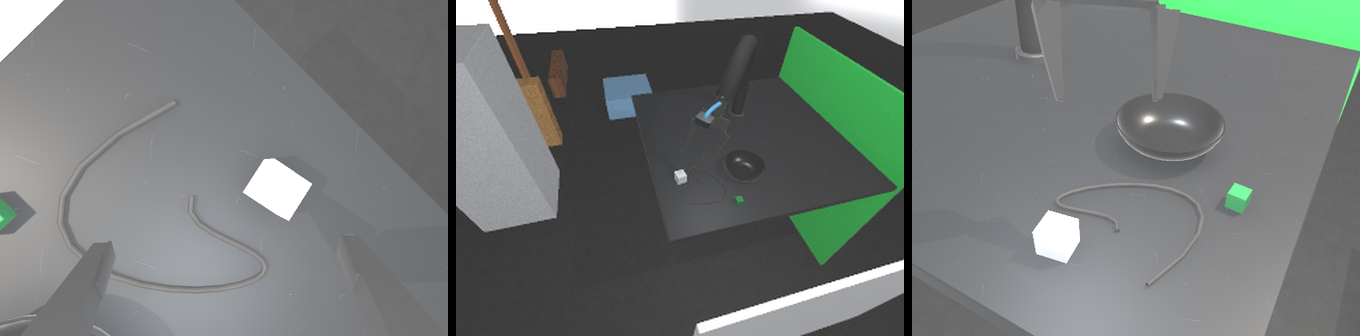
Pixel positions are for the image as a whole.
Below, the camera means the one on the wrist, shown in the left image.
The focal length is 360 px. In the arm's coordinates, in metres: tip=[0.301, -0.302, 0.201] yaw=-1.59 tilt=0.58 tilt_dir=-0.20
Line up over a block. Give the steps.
Block: at (277, 187)
Going straight down, the gripper lands at: (200, 200)
Offset right in the image ≈ 0.069 m
Offset up in the image ≈ 0.012 m
Image right, in the arm's axes = (cos(yaw), sin(yaw)) = (cos(-1.59), sin(-1.59)) = (-0.019, -1.000)
Image up, in the arm's axes = (-sin(yaw), cos(yaw)) = (1.000, -0.019)
Move = offset right * image right + offset up * image up = 0.069 * (-0.019, -1.000) + 0.012 * (1.000, -0.019) = (0.011, -0.069) m
New position = tip + move = (0.301, -0.302) + (0.011, -0.069) = (0.312, -0.371) m
Length of the move = sqrt(0.011^2 + (-0.069)^2) = 0.070 m
Lined up before the move (within 0.02 m)? 0.070 >= 0.02, so no
